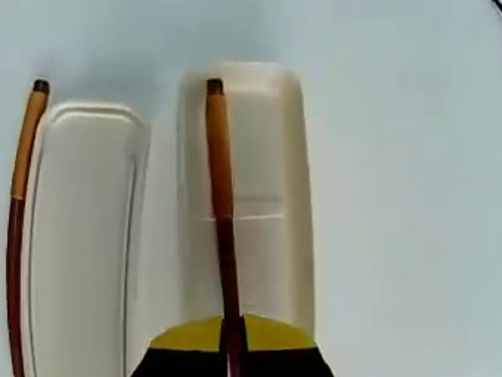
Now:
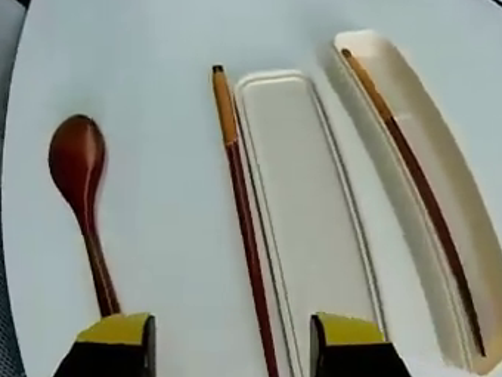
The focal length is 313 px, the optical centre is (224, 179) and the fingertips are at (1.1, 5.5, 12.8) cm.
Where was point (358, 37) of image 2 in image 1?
[251, 67]
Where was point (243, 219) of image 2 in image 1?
[10, 308]
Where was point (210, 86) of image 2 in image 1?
[25, 107]
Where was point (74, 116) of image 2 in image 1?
out of view
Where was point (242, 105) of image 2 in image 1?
[42, 144]
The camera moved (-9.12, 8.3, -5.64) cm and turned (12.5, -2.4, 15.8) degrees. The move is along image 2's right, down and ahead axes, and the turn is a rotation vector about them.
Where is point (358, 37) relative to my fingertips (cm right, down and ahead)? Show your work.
Same point in image 1: (251, 67)
Lens distortion: too large to triangulate
Depth: about 19.8 cm
Right of the camera: about 9.8 cm
Down from the camera: about -10.4 cm
Offset = (right, down, depth) - fingertips = (9.8, -10.4, 19.8) - (1.1, 5.5, 12.8) = (8.7, -15.9, 7.0) cm
Between the fingers? no
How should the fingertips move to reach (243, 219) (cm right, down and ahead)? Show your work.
Same point in image 1: (10, 308)
Lens distortion: too large to triangulate
Depth: about 16.7 cm
Right of the camera = (x - centre x) * depth / focal length = (243 - 224) * 16.7 / 313 = 1.0 cm
Down from the camera = (y - centre y) * depth / focal length = (219 - 179) * 16.7 / 313 = 2.1 cm
Offset = (right, down, depth) - fingertips = (1.0, 2.1, 16.7) - (1.1, 5.5, 12.8) = (-0.1, -3.4, 3.9) cm
Between the fingers? no
